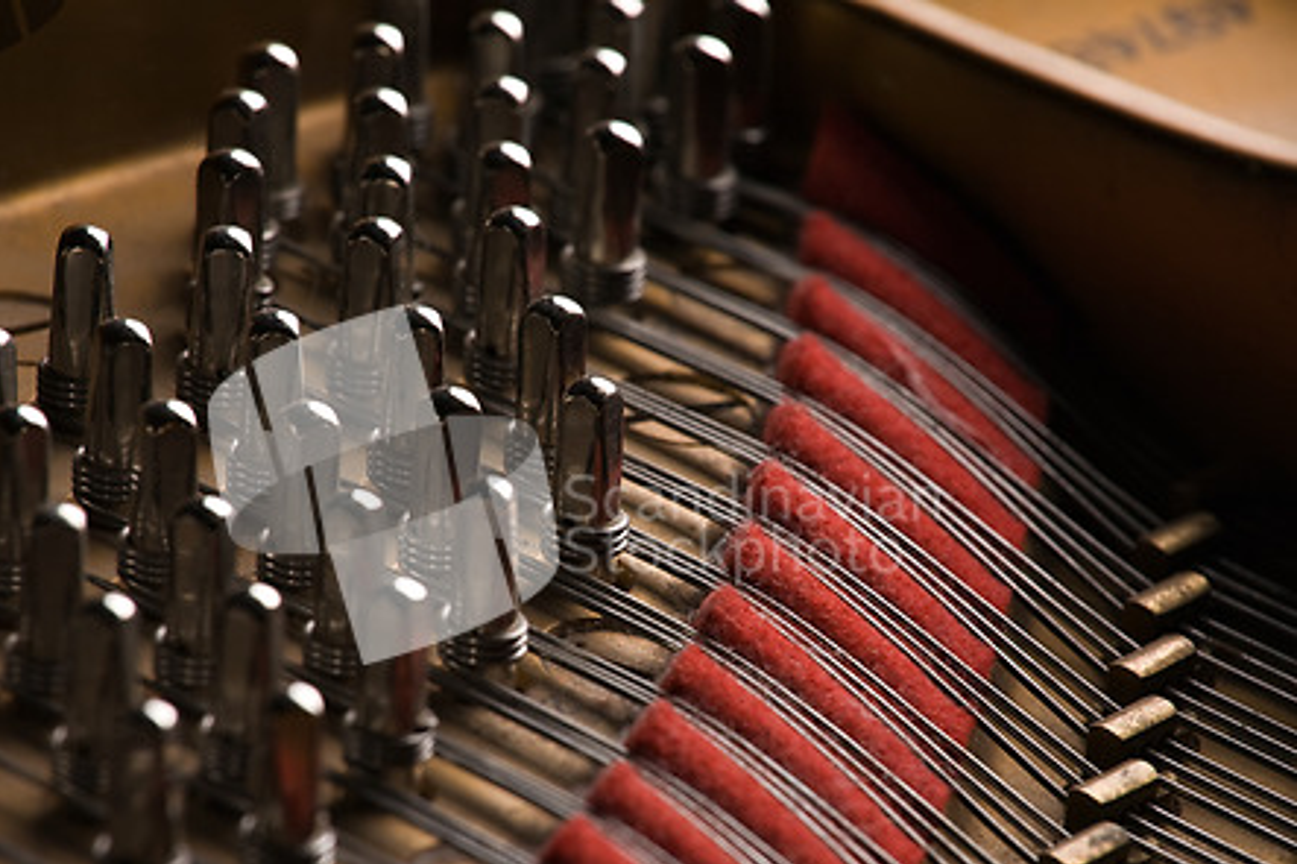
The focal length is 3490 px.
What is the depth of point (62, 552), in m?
0.459
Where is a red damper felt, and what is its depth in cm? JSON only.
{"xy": [750, 806], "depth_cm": 47.1}
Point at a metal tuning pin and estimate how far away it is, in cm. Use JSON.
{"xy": [241, 689], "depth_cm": 45.3}
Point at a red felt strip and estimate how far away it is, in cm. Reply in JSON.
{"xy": [841, 625], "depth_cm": 50.2}
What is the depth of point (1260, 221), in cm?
54.4
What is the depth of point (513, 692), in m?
0.482
